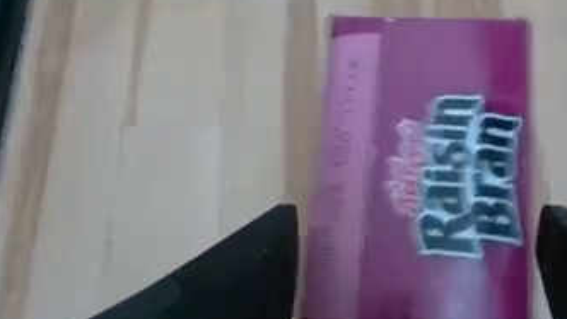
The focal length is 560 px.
Which lies at the greater depth: the surface at column 36, row 149 or the box near column 424, row 195?
(A) the box near column 424, row 195 (B) the surface at column 36, row 149
Answer: B
If you stretched a string from the box near column 424, row 195 straight to the surface at column 248, row 16, how long would it be?
(A) 12.3 centimeters (B) 19.5 centimeters
Answer: B
Seen from the camera, which is farther off, the surface at column 313, row 224 or the surface at column 93, row 159?
(A) the surface at column 313, row 224 (B) the surface at column 93, row 159
Answer: B
Please tell me the depth of the surface at column 248, row 16 as seen from the camera.
(A) 14.6 centimeters (B) 26.5 centimeters (C) 48.2 centimeters
Answer: B
In this picture, how far from the camera is the surface at column 441, row 162?
(A) 19.2 centimeters (B) 4.3 centimeters (C) 9.1 centimeters
Answer: C
